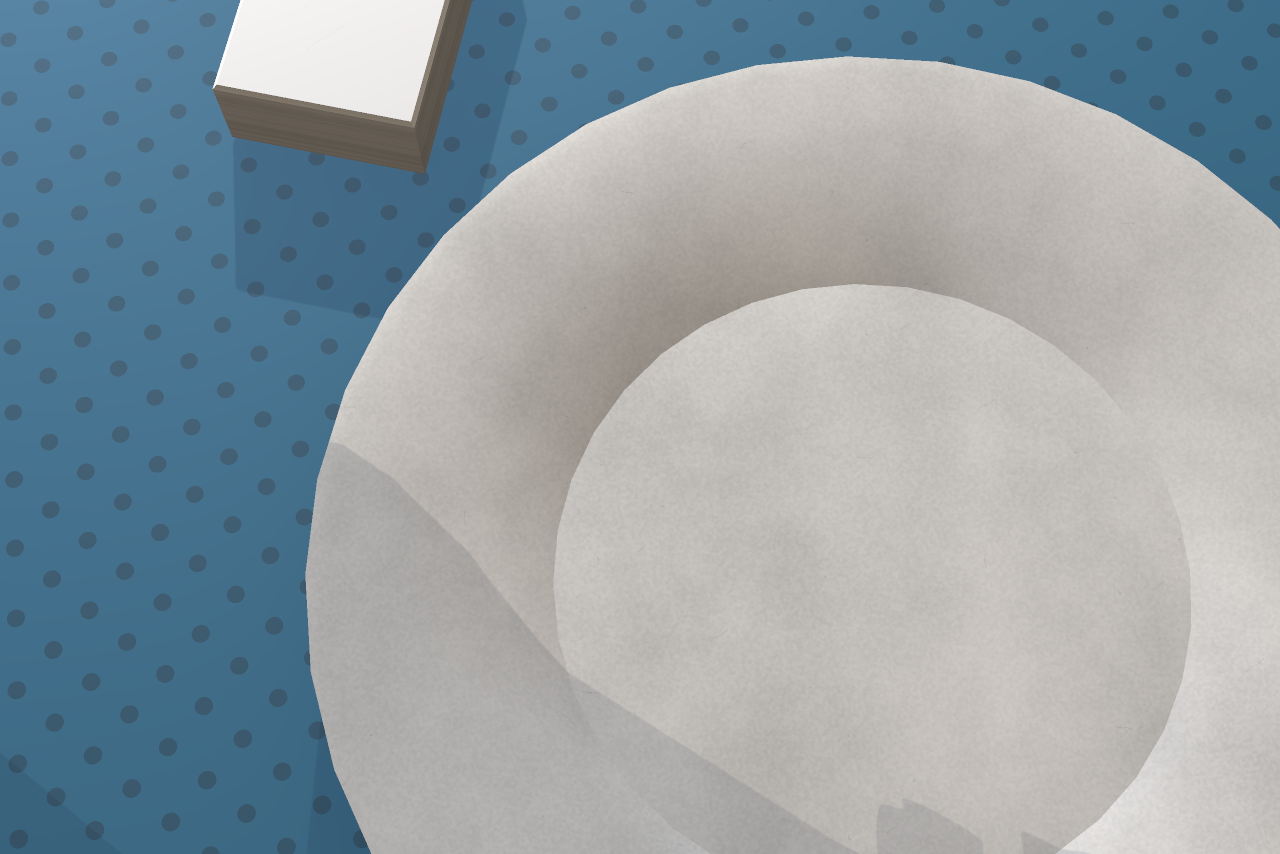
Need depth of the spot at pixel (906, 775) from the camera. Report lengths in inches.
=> From the viewpoint of this photo, the spot at pixel (906, 775) is 14.8 in away.
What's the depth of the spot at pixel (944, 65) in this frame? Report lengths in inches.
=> From the look of it, the spot at pixel (944, 65) is 16.2 in from the camera.
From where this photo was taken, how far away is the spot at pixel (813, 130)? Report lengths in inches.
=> The spot at pixel (813, 130) has a depth from the camera of 16.2 in.
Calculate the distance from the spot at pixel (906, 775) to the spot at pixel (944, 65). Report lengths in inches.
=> The segment joining the spot at pixel (906, 775) and the spot at pixel (944, 65) has a length of 5.6 in.
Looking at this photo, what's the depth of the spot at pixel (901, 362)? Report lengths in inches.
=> The spot at pixel (901, 362) sits 15.9 in from the camera.
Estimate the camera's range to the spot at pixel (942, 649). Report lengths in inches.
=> In camera coordinates, the spot at pixel (942, 649) has a depth of 15.1 in.
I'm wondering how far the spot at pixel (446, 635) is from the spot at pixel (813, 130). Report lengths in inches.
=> As the crow flies, the spot at pixel (813, 130) to the spot at pixel (446, 635) is 4.9 in.
